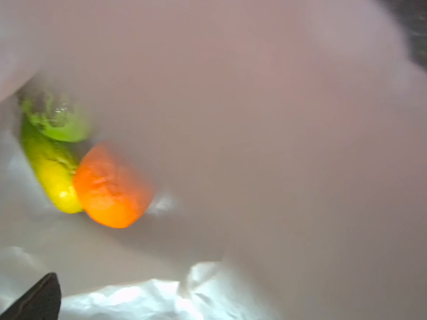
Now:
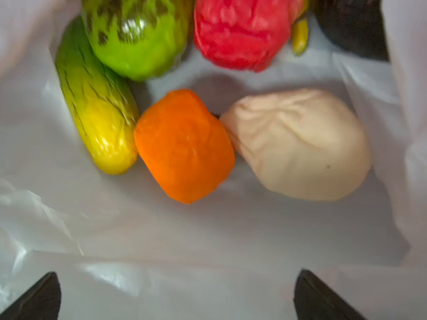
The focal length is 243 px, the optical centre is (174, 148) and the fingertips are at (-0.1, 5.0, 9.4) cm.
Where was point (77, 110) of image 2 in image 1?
[37, 170]
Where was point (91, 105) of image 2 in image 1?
[45, 165]
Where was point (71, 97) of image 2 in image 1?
[31, 162]
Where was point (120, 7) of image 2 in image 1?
[45, 106]
